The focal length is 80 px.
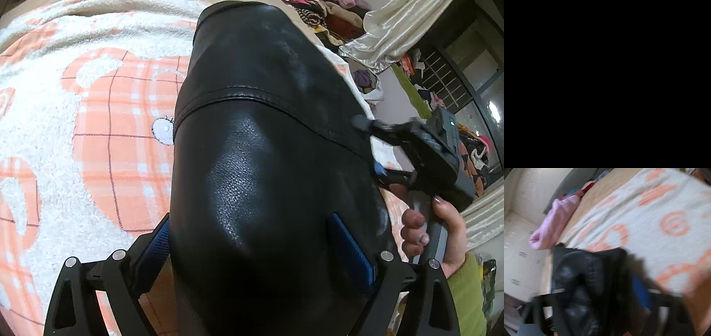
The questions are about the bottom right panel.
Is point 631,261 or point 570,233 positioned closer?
point 631,261

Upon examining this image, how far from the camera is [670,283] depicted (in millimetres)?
98

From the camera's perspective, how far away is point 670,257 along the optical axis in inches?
4.49

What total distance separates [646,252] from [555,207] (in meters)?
1.07

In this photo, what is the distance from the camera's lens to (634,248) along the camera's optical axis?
0.17 metres

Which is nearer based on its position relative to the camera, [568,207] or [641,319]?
[641,319]

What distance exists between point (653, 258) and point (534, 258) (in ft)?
8.66

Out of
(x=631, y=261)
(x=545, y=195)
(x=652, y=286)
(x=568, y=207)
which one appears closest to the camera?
(x=652, y=286)

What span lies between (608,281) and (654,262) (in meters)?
0.09

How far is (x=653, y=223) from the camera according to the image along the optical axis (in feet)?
0.53

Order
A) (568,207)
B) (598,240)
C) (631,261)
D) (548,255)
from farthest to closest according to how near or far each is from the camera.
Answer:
(548,255)
(568,207)
(598,240)
(631,261)

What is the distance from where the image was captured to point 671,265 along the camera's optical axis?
0.355ft

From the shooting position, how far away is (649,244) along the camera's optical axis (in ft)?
0.50

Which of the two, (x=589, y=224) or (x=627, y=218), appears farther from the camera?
(x=589, y=224)

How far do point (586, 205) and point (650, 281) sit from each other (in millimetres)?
758

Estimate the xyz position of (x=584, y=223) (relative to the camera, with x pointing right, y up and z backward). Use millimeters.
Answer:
(-122, 150, -418)

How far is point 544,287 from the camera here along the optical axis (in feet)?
2.35

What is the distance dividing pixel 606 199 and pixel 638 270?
41.4 centimetres

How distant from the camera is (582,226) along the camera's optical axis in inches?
16.44

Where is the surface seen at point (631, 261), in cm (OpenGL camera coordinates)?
(5.0, -1.9, -16.8)

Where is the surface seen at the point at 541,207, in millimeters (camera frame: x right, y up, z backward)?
(-1882, 1296, -1601)

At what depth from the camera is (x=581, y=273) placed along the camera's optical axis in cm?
9.6

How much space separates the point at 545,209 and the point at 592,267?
8.411 feet
